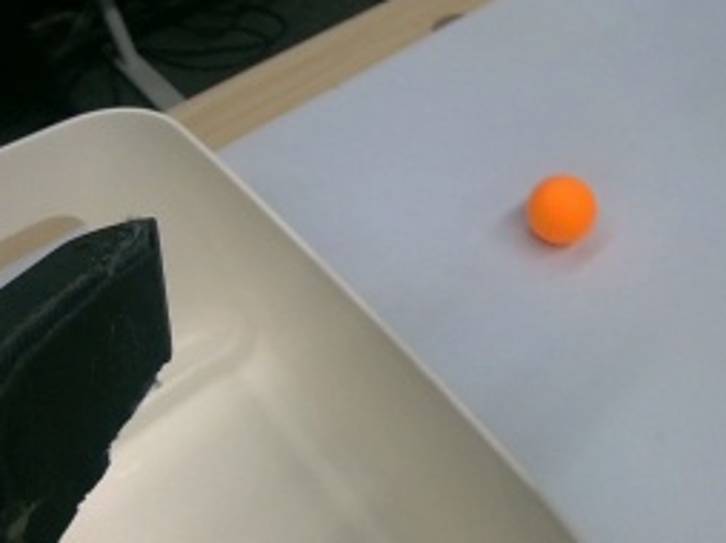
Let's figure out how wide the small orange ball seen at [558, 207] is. ~0.041 m.
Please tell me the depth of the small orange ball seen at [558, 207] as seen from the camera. ~0.354 m.
